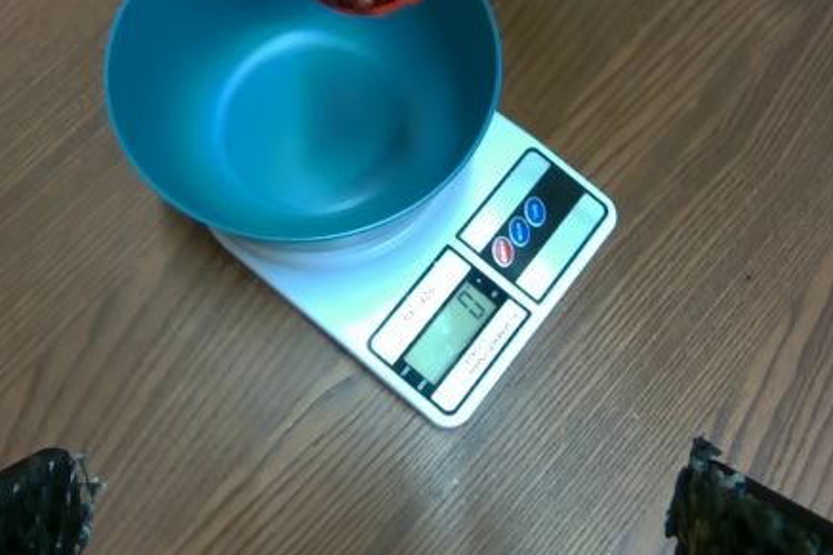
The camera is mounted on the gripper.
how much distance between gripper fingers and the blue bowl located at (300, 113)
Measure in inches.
10.0 inches
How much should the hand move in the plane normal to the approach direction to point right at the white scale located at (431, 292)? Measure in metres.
0.023 metres to the right, 0.077 metres down
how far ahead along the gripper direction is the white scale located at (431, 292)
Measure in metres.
0.204 metres
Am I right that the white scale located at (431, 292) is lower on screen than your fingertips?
no
